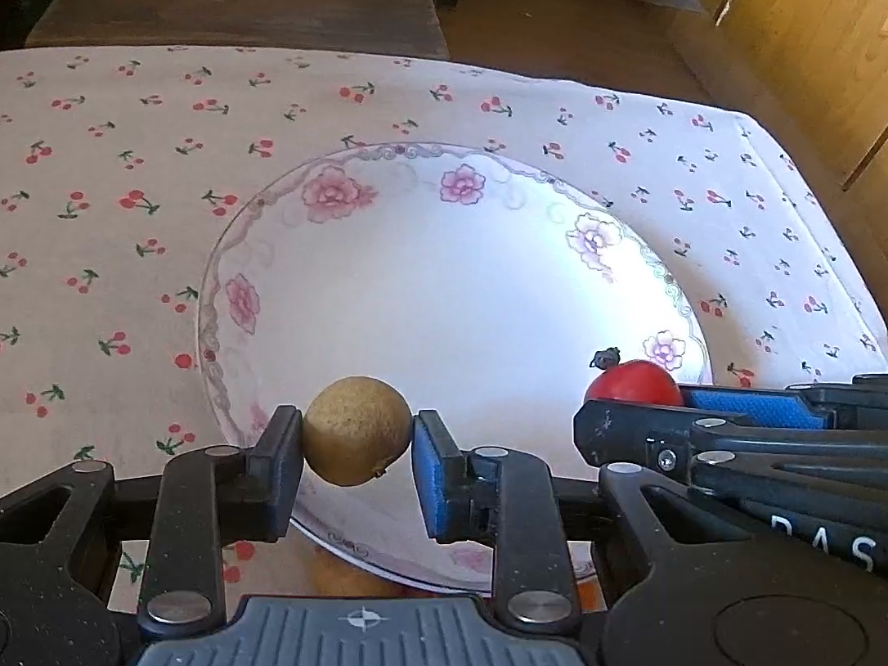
What is the depth of the white floral bowl at 457,276 relative to the brown round fruit at 357,424, as seen from the camera: farther or closer?
farther

Regarding the picture, is the white floral bowl at 457,276 down or up from the brown round fruit at 357,424?
up

Does the brown round fruit at 357,424 stay within the width that fits between gripper fingers opened to 0.01 meters? (Y/N)
N

